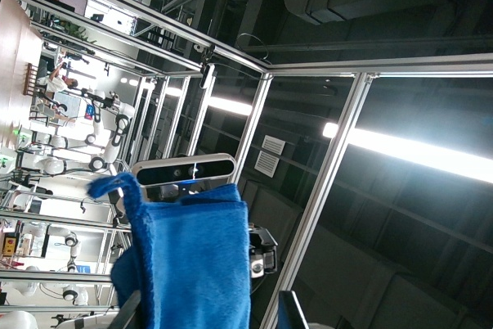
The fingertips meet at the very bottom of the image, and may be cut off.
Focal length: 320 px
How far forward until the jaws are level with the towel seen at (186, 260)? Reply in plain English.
Counting only the direction the gripper points, the towel seen at (186, 260) is ahead of the jaw tips by 8 mm.
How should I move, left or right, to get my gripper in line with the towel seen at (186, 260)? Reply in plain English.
Aligning the TCP with the towel seen at (186, 260) requires a shift to the left.
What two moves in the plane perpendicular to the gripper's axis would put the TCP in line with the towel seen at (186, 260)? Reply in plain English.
The alignment correction needed for the towel seen at (186, 260) in the gripper's own frame is 15 mm left and 27 mm up.
